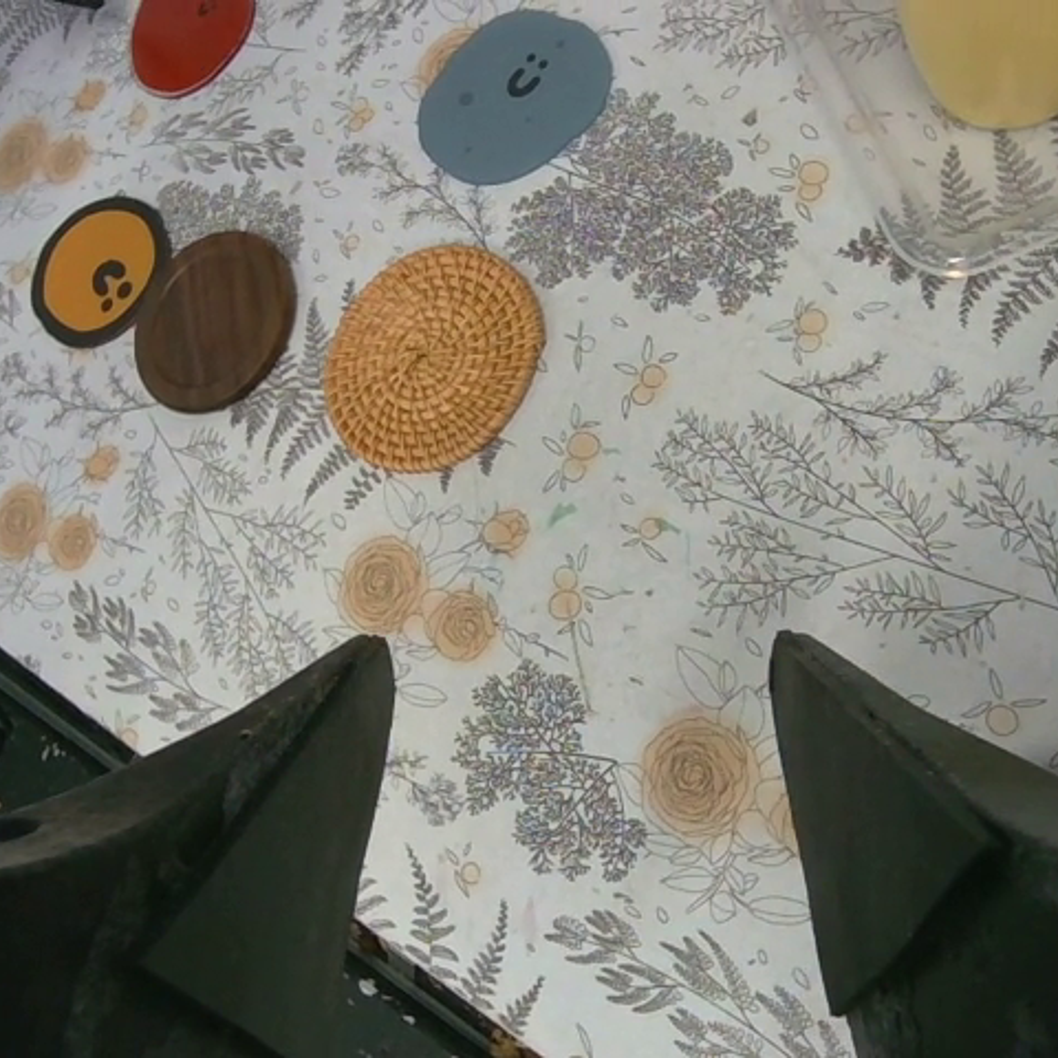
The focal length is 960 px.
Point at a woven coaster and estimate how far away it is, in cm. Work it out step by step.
Pixel: (435, 347)
Edges: (361, 457), (502, 260)
Span in pixels = sqrt((502 - 361)**2 + (457 - 260)**2) = 242 px
Real span ~ 9.9 cm
Distance from the camera = focal length * real span / span in pixels = 960 * 9.9 / 242 = 39.3 cm
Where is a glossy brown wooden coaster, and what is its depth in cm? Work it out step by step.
Pixel: (214, 325)
Edges: (173, 409), (259, 237)
Span in pixels = sqrt((259 - 173)**2 + (409 - 237)**2) = 192 px
Real span ~ 8.9 cm
Distance from the camera = focal length * real span / span in pixels = 960 * 8.9 / 192 = 44.5 cm
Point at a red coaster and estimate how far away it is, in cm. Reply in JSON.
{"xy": [181, 49], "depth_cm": 49.8}
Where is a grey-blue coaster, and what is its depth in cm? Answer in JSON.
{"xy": [514, 100], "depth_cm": 41.1}
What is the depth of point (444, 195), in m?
0.414
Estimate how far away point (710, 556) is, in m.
0.336
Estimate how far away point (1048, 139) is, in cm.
32.5
